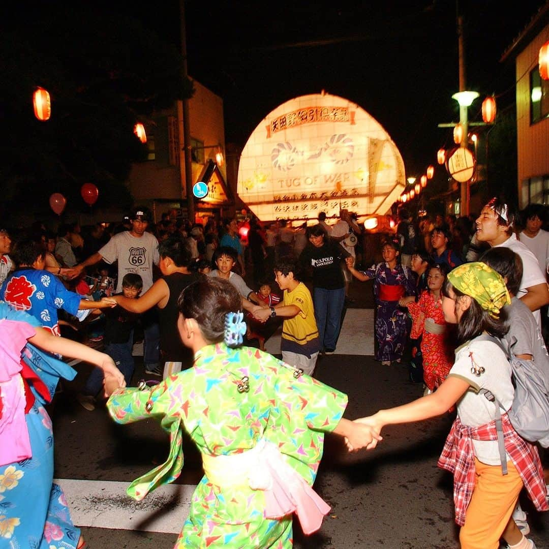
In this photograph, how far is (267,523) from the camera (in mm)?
2139

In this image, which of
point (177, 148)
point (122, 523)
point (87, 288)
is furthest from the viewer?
point (177, 148)

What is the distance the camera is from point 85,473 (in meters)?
4.36

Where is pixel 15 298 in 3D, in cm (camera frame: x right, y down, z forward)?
(-216, 20, 430)

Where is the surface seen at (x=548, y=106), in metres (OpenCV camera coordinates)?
(7.33, -4.49, 13.76)

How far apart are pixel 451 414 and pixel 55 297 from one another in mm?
3932

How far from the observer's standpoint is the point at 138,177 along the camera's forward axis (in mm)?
25531

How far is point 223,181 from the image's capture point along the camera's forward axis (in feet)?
91.5

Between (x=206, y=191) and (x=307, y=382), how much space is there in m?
18.8

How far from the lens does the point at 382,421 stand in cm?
235

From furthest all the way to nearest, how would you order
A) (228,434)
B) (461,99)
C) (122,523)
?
(461,99) → (122,523) → (228,434)

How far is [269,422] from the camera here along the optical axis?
2.25 metres

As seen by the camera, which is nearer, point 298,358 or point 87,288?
point 298,358

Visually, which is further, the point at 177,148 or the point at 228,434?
the point at 177,148

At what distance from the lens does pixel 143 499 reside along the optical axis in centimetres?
389

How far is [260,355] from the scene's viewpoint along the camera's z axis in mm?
2225

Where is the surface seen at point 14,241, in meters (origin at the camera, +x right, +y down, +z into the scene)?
(-2.99, -0.38, 5.93)

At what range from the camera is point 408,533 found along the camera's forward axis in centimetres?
334

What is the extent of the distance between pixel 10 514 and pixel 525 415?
2.61m

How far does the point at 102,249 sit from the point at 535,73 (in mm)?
13563

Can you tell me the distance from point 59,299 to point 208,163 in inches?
880

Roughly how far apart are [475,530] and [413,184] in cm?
4340

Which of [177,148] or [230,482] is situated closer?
[230,482]
